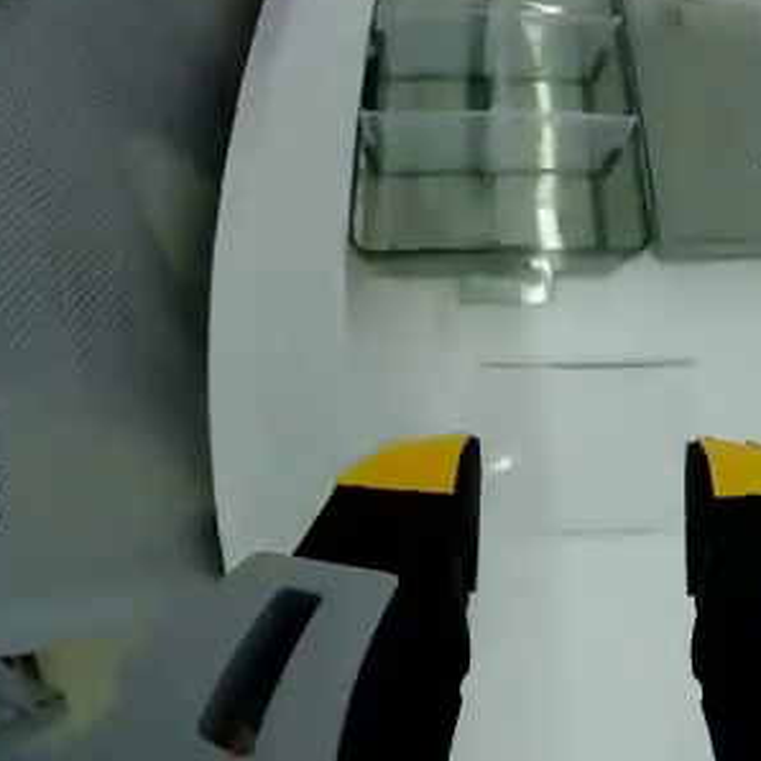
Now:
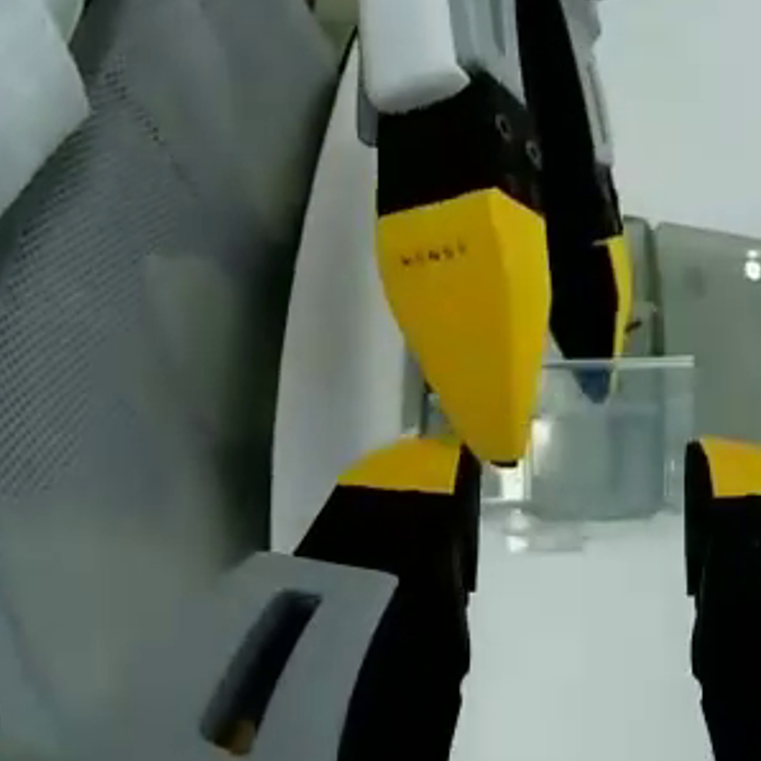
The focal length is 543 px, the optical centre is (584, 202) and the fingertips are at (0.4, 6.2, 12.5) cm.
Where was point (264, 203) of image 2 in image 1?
[215, 30]
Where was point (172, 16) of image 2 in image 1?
out of view
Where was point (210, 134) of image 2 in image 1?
out of view
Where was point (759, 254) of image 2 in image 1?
out of view
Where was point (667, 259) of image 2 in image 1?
out of view
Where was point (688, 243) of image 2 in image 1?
out of view
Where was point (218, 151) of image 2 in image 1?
out of view
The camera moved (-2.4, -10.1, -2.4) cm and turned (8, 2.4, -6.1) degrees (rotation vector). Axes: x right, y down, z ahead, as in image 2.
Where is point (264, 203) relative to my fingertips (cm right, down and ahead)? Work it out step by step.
Same point in image 1: (215, 30)
Lens distortion: too large to triangulate
Depth ≈ 27.5 cm
Right of the camera ≈ -18.5 cm
Down from the camera ≈ 0.0 cm
From the fingertips = (right, down, depth) - fingertips = (-18.5, 0.0, 27.5) - (0.4, 6.2, 12.5) = (-18.9, -6.2, 15.0) cm
Would closing now pinch that exact spot? no
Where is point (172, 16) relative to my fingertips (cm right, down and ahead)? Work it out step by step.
Same point in image 1: out of view, so can't triangulate
Depth ≈ 19.5 cm
Right of the camera ≈ -19.9 cm
Down from the camera ≈ -9.0 cm
From the fingertips = (right, down, depth) - fingertips = (-19.9, -9.0, 19.5) - (0.4, 6.2, 12.5) = (-20.3, -15.2, 7.0) cm
Would closing now pinch that exact spot? no
